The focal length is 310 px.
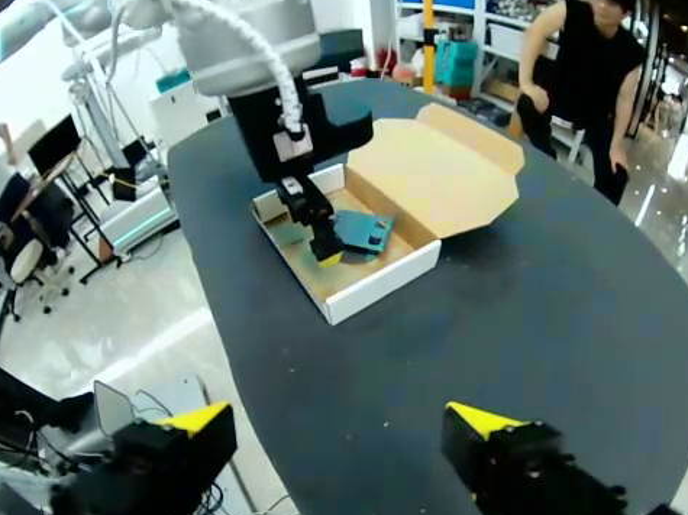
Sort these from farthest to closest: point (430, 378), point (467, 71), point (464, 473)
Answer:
point (467, 71)
point (430, 378)
point (464, 473)

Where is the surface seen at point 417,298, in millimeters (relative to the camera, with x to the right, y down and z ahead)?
(79, 43, 317)

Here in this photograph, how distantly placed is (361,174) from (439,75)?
2752 mm

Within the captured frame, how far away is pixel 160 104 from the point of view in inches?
84.72

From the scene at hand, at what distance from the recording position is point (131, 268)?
148.7cm

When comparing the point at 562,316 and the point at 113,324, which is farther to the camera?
the point at 113,324

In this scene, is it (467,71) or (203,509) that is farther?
(467,71)

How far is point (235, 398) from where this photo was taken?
95.8cm

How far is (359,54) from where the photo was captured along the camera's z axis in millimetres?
1384

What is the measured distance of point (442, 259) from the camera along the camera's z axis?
13.80 inches

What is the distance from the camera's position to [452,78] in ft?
7.689

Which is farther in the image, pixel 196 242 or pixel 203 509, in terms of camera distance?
pixel 203 509

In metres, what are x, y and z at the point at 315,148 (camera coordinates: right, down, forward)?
(-0.023, -0.088, 0.232)

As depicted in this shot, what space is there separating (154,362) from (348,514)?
123.4cm

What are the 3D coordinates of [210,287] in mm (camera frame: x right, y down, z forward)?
(-167, 35, 354)

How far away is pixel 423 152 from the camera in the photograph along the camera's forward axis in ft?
1.275

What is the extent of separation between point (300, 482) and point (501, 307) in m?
0.270

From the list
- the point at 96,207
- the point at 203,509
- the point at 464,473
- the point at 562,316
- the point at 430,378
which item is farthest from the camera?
the point at 96,207

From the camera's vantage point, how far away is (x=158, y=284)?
1376mm

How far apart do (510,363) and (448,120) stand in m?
0.336

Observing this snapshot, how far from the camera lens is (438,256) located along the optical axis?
35.5 cm

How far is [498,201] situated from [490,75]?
3.119 m

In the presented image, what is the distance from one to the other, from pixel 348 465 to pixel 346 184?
0.366 metres
